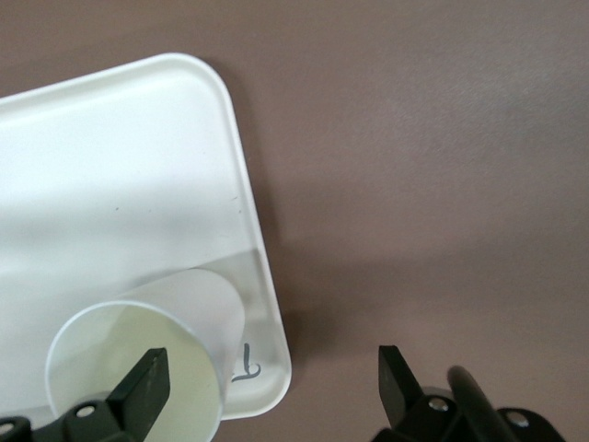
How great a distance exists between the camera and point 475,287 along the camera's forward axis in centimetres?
21.0

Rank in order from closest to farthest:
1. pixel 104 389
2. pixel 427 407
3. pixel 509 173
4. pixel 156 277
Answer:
pixel 427 407
pixel 104 389
pixel 509 173
pixel 156 277

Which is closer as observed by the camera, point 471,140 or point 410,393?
point 410,393

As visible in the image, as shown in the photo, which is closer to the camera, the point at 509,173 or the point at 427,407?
the point at 427,407

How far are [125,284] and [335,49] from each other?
0.192 meters

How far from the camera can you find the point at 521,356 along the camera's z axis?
21.3 cm

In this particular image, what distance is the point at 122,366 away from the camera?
192 mm

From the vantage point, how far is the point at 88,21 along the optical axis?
8.18 inches

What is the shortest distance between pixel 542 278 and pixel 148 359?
213mm

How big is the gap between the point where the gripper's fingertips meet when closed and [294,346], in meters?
0.066

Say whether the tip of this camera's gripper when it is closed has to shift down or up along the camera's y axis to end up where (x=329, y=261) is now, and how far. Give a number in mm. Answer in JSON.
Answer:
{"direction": "up", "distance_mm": 36}

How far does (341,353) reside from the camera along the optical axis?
0.224m

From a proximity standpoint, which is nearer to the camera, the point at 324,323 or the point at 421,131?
the point at 421,131

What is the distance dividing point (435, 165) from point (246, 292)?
0.135 meters

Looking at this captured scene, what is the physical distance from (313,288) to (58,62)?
0.678ft

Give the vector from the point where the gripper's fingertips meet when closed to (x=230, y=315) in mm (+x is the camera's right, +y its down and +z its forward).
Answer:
(-26, -9, 32)

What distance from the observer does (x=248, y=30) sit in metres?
0.200

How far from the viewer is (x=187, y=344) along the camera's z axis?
0.207m

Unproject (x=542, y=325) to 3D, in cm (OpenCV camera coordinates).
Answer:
(14.6, 6.1, 20.9)

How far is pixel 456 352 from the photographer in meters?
0.217

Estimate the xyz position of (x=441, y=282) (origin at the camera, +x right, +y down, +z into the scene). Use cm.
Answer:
(8.6, 3.6, 21.1)

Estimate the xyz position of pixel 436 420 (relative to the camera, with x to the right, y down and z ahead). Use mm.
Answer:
(38, 54, 97)

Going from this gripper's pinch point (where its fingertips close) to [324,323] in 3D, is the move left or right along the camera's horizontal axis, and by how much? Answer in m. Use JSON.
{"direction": "right", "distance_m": 0.028}

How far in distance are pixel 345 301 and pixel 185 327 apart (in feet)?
0.344

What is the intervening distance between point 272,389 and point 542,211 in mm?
191

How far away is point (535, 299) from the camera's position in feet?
0.681

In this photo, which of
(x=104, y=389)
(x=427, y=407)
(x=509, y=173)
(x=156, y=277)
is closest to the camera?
(x=427, y=407)
